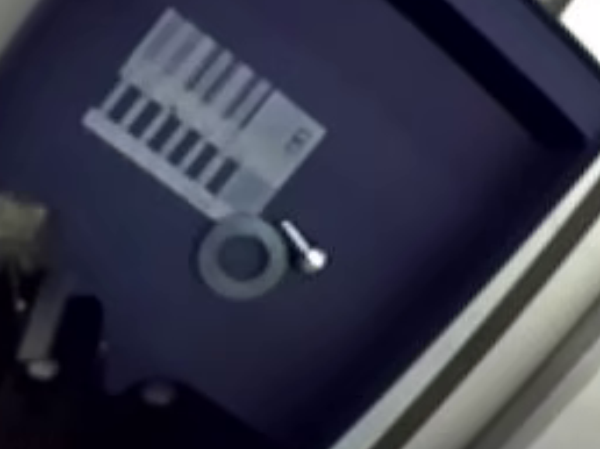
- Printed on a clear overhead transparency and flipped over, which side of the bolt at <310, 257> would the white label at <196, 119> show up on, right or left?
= right
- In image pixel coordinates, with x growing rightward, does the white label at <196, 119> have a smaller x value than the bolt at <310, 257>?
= yes
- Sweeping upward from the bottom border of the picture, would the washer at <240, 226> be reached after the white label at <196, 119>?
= no
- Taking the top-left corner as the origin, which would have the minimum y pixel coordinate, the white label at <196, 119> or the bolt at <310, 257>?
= the white label
